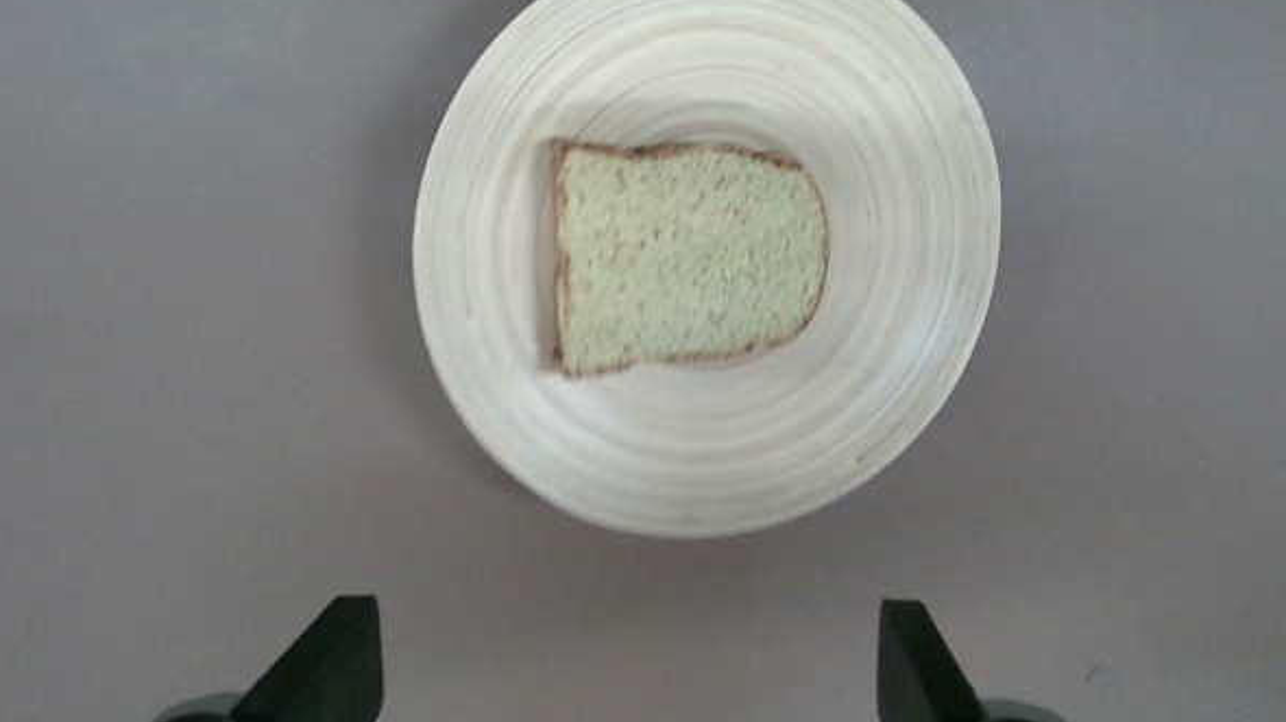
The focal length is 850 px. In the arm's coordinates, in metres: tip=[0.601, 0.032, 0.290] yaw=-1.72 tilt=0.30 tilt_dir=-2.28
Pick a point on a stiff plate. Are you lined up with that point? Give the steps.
Stiff plate: at (894, 365)
Where the gripper would land: (523, 328)
Error right in the image: about 0.202 m
Error up in the image: about -0.035 m
Image right, in the arm's axes = (cos(yaw), sin(yaw)) = (cos(-1.72), sin(-1.72)) = (-0.149, -0.989)
Image up, in the arm's axes = (-sin(yaw), cos(yaw)) = (0.989, -0.149)
Move = error right * image right + error up * image up = 0.202 * (-0.149, -0.989) + (-0.035) * (0.989, -0.149) = (-0.065, -0.195) m
Goal = tip + move = (0.601, 0.032) + (-0.065, -0.195) = (0.536, -0.163) m
Distance to move = sqrt((-0.065)^2 + (-0.195)^2) = 0.206 m
Lined up (within 0.02 m)? 0.206 >= 0.02, so no
